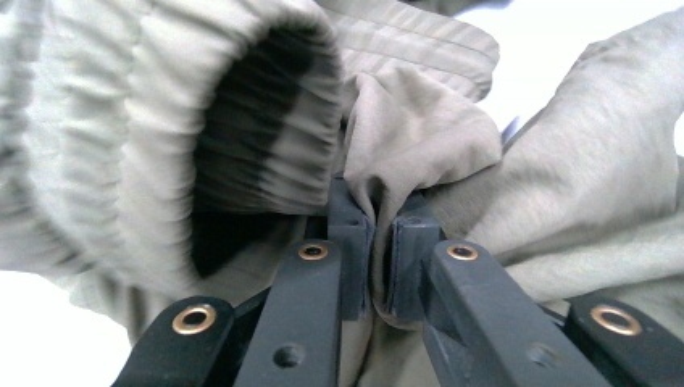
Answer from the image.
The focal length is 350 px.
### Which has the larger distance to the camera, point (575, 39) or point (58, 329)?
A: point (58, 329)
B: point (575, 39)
B

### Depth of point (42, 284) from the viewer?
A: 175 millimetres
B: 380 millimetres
A

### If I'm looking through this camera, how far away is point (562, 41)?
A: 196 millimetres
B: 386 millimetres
A

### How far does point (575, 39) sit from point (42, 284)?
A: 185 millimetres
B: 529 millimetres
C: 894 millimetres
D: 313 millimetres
D

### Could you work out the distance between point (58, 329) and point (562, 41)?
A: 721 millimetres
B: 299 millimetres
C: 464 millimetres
B

